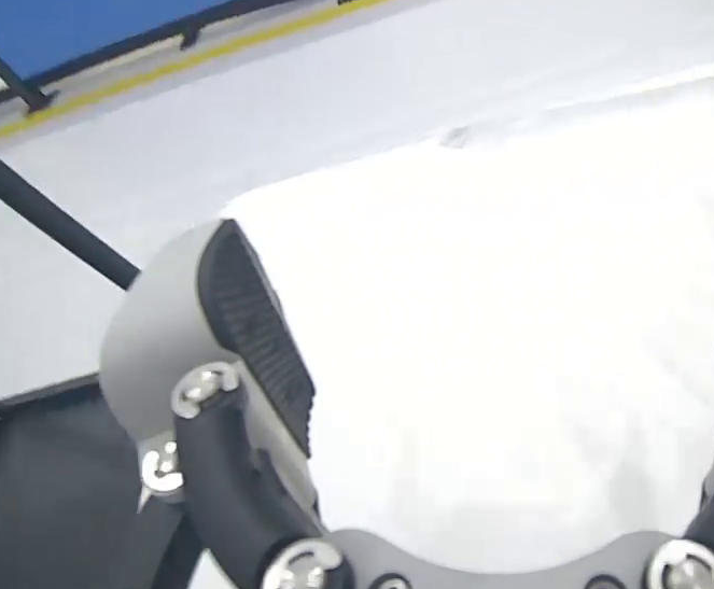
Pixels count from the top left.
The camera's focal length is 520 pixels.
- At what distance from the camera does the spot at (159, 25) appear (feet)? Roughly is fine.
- 7 feet
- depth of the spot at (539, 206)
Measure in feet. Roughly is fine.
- 1 foot
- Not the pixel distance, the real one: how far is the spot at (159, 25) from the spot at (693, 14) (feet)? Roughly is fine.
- 7 feet
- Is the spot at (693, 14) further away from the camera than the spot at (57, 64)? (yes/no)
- No
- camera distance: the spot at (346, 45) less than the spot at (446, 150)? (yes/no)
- No
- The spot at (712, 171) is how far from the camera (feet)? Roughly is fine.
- 1 foot
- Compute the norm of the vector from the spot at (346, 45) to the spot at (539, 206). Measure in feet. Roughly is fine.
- 6 feet
